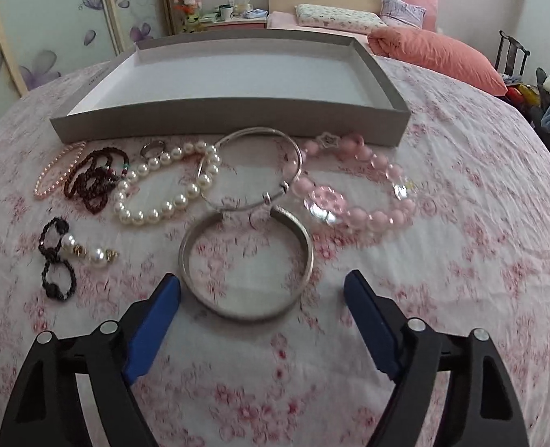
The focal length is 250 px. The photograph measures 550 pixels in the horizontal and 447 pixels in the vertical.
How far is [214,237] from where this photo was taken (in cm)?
13.5

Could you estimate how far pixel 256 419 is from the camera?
8.6cm

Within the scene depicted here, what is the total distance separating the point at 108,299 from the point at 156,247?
0.04 m

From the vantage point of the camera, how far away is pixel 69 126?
162 millimetres

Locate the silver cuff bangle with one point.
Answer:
[246, 263]

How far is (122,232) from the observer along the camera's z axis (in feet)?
0.44

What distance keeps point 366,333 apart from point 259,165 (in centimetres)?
12.2

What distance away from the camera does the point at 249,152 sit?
172mm

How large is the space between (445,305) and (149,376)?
160mm

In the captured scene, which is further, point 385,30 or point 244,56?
point 385,30

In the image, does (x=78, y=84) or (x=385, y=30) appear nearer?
(x=78, y=84)

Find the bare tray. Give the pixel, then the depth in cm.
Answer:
[231, 121], 16.8 cm

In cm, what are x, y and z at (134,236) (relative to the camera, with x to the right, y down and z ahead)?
(-8.3, 0.9, 13.3)

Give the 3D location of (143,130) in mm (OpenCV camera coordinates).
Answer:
(-108, -75, 175)

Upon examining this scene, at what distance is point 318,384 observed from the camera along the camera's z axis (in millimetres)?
96

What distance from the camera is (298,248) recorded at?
0.13m

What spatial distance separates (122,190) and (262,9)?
2.19m

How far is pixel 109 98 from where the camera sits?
226mm

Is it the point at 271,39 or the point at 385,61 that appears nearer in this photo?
the point at 271,39
